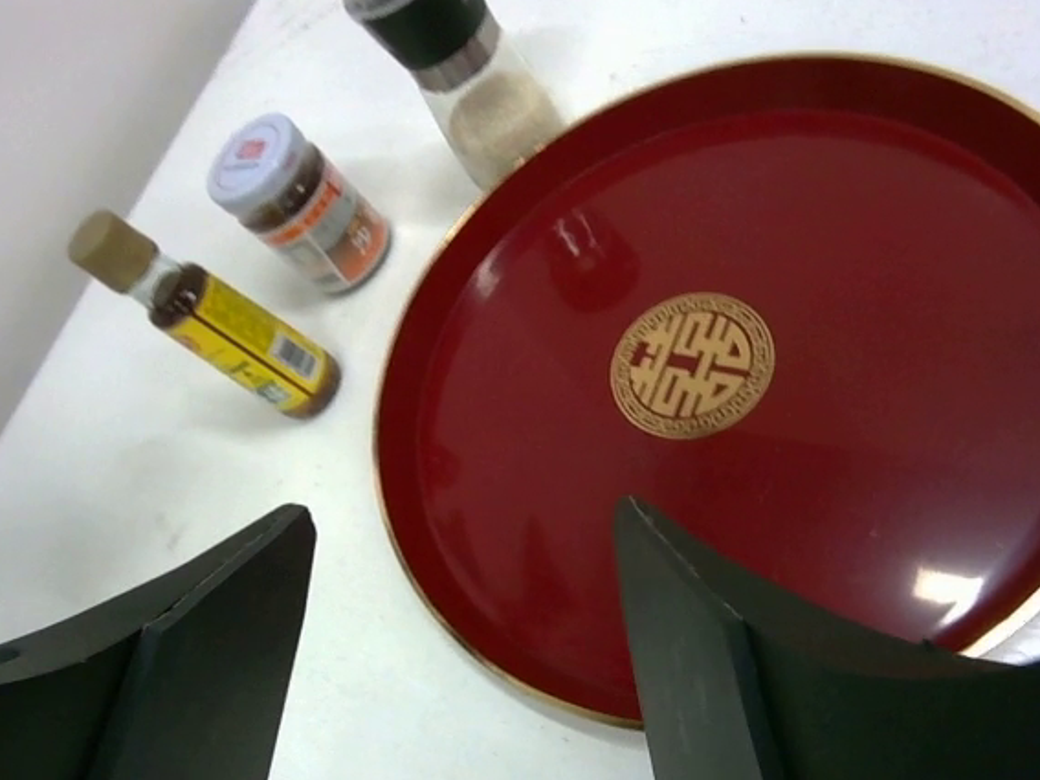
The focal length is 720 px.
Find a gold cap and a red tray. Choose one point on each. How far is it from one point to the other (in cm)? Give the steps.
Gold cap: at (105, 246), depth ≈ 31.2 cm
Red tray: at (765, 305), depth ≈ 30.7 cm
Offset across the image ≈ 28.7 cm
Depth offset = 31.2 - 30.7 = 0.5 cm
Total distance = sqrt(offset across the image^2 + depth offset^2) = sqrt(28.7^2 + 0.5^2) = 28.7 cm
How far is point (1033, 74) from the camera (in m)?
0.295
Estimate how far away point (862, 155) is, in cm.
31.4
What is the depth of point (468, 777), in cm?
28.8
